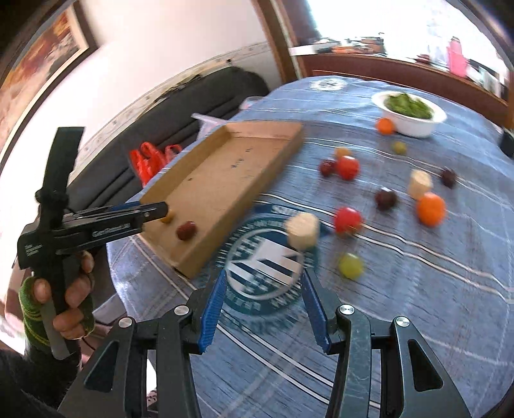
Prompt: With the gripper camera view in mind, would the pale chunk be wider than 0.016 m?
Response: yep

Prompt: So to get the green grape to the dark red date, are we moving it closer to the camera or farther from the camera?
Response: farther

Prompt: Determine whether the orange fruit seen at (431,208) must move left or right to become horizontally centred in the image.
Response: left

